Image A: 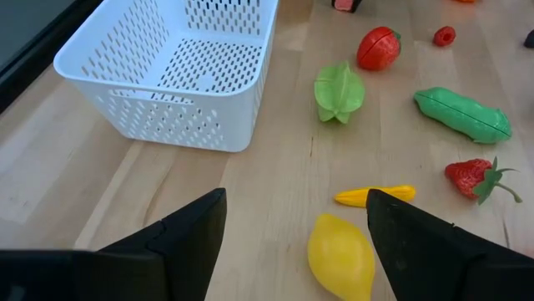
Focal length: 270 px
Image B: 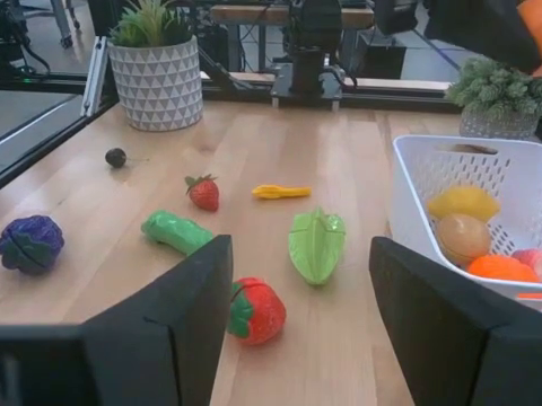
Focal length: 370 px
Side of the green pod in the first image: right.
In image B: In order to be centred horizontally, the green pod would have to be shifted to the right.
